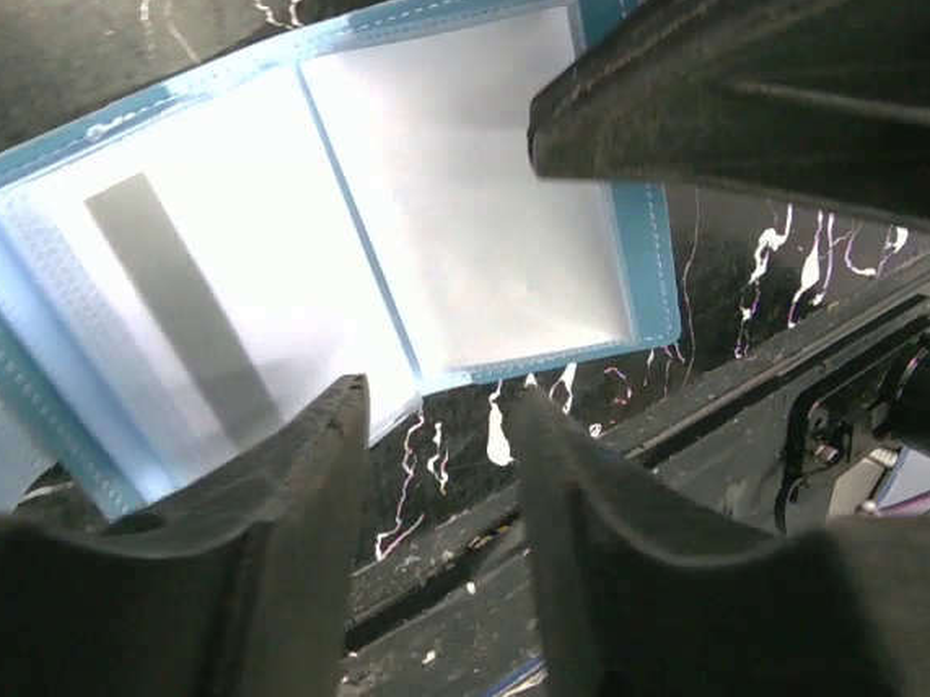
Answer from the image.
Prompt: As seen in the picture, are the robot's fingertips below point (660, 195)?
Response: Yes.

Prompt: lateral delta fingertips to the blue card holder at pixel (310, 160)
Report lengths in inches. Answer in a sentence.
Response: The left/right displacement of the blue card holder at pixel (310, 160) relative to the tool tip is 1.1 in left.

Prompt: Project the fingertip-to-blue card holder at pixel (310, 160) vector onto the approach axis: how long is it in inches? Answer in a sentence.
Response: In the pointing direction, the distance still to close between the jaws and the blue card holder at pixel (310, 160) is 1.6 in.

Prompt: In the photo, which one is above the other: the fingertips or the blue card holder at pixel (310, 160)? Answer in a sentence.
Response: In the photo, the blue card holder at pixel (310, 160) is above the fingertips.

